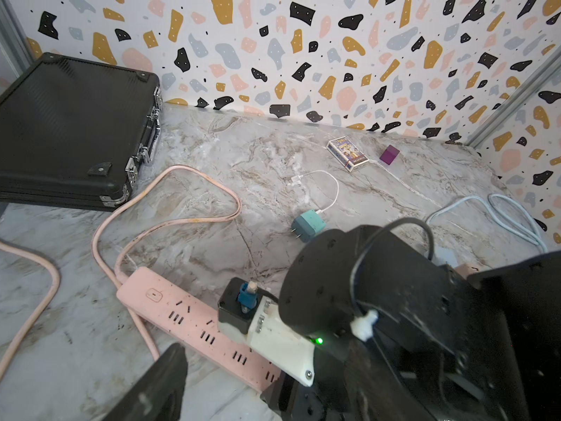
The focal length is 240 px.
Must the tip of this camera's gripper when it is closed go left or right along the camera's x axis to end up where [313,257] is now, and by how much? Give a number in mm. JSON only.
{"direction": "right", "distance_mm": 25}

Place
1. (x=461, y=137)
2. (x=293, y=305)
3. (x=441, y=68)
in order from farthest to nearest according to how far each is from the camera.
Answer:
(x=461, y=137), (x=441, y=68), (x=293, y=305)

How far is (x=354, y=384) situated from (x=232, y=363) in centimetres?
20.7

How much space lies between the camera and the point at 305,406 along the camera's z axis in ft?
0.569

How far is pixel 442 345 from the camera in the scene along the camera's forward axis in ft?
0.308

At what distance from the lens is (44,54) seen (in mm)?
409

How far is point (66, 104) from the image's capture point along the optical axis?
14.06 inches

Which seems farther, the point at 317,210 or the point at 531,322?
the point at 317,210

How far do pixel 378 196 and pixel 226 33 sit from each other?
1.471 ft

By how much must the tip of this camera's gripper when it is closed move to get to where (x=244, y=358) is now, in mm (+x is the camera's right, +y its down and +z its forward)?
(-34, 101, 163)

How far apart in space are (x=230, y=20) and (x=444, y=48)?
1.638 ft

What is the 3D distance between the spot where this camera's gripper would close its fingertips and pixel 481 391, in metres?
0.086

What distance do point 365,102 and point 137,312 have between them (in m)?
0.682

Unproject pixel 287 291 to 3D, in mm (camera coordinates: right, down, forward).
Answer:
(4, 46, 142)

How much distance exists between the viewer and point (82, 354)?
242 mm

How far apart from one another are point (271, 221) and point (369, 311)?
0.328 m

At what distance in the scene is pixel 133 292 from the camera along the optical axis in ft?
0.816

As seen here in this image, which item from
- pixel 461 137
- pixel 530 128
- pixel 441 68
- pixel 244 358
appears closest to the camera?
pixel 244 358

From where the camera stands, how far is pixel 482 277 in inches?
5.49

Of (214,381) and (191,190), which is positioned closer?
(214,381)

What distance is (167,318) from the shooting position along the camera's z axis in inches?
9.71

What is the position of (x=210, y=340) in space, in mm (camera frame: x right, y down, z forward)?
(-78, 135, 252)

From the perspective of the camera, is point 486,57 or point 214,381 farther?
point 486,57

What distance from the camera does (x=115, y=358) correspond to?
0.249 meters

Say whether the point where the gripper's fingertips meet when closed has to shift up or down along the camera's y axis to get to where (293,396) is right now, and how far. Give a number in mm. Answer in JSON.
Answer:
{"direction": "down", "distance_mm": 79}

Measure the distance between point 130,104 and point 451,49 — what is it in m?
0.720

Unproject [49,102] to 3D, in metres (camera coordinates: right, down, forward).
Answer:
(-0.358, -0.156, 0.349)
